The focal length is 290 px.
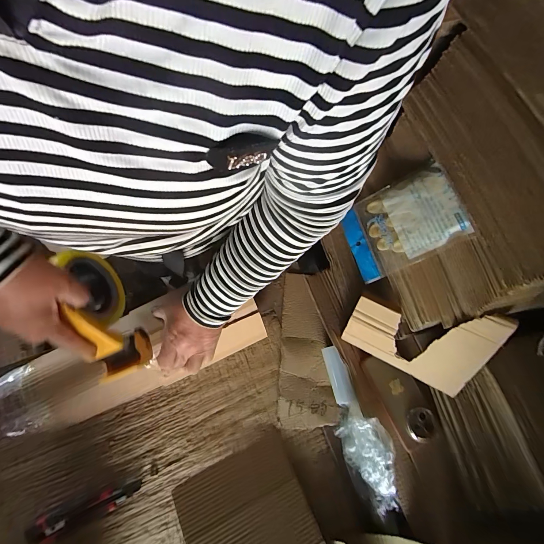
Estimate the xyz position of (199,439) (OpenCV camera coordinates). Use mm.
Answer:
(-133, 309, 541)

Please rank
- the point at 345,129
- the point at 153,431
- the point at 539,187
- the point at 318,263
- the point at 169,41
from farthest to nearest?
the point at 318,263 > the point at 153,431 > the point at 539,187 > the point at 345,129 > the point at 169,41

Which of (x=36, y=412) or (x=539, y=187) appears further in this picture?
(x=36, y=412)

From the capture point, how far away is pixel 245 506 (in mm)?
492

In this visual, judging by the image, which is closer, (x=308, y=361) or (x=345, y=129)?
(x=345, y=129)

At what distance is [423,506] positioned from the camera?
49.2 centimetres

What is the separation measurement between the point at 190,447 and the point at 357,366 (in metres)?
0.340

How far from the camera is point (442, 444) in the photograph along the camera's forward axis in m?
0.494

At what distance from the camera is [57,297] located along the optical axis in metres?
0.315

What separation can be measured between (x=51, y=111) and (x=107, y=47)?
4.0cm

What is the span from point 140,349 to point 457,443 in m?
0.523

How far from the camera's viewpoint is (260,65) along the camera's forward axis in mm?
138

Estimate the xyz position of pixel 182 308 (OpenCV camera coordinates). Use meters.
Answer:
(-0.130, 0.054, 0.428)

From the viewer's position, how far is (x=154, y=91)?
0.462 ft

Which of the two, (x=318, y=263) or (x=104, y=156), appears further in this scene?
(x=318, y=263)

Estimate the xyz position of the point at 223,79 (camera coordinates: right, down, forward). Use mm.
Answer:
(-23, -92, 141)

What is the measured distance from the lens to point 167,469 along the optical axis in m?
0.531

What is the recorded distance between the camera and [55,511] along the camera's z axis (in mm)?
502

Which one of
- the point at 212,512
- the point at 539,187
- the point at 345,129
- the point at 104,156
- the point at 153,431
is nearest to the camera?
the point at 104,156

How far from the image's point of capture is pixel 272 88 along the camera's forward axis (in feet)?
0.482

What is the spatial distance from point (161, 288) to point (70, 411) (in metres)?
0.740

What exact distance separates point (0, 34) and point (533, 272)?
1.628 ft

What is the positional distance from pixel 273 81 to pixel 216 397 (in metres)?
0.546
